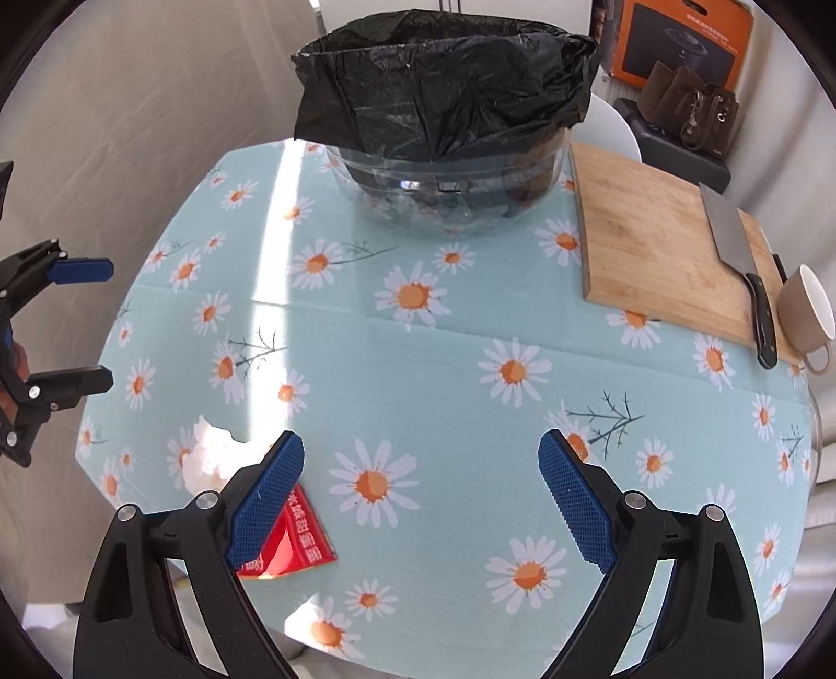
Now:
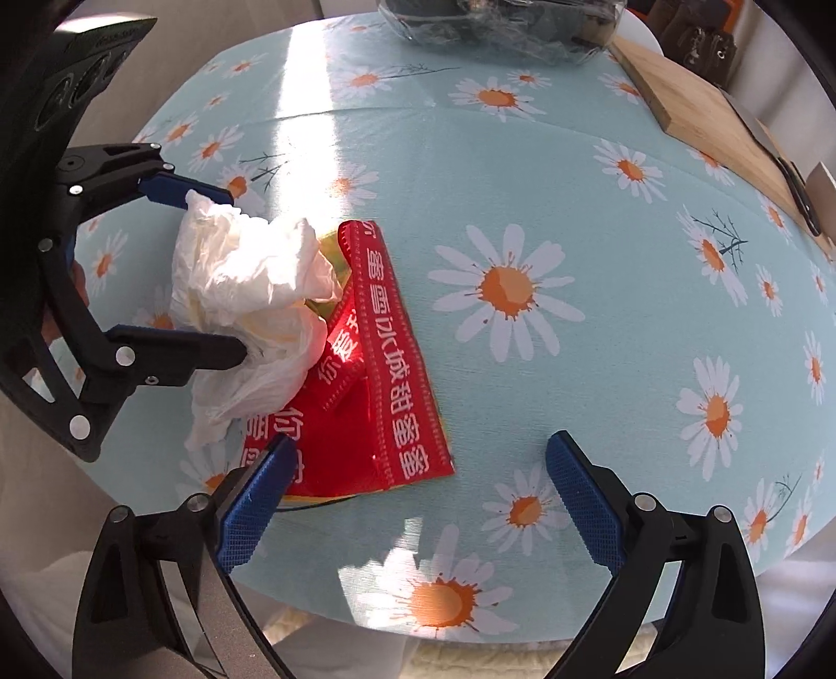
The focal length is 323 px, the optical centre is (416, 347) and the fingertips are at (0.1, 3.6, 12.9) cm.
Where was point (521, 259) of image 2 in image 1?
[384, 467]
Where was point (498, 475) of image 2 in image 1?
[355, 579]
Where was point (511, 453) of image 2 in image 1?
[363, 570]
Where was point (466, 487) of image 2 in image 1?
[338, 580]
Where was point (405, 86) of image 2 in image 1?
[344, 279]
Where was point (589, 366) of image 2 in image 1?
[415, 536]
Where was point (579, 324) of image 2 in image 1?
[414, 511]
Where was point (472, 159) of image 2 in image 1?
[372, 378]
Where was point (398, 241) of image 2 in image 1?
[314, 446]
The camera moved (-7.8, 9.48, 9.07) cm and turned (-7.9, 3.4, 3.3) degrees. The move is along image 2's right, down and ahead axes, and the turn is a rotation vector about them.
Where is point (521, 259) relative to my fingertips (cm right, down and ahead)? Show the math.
In image 1: (384, 467)
Lens distortion: too large to triangulate
Estimated depth ≈ 13.4 cm
Right of the camera ≈ 4.7 cm
Down from the camera ≈ -3.9 cm
Offset = (right, down, depth) - fingertips = (4.7, -3.9, 13.4) - (0.1, 3.6, 12.9) = (4.6, -7.5, 0.5) cm
Between the fingers? no
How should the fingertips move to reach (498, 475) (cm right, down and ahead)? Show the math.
In image 1: (355, 579)
Lens distortion: too large to triangulate
Estimated depth ≈ 11.2 cm
Right of the camera ≈ 3.1 cm
Down from the camera ≈ 4.8 cm
Offset = (right, down, depth) - fingertips = (3.1, 4.8, 11.2) - (0.1, 3.6, 12.9) = (3.0, 1.2, -1.7) cm
Between the fingers? maybe
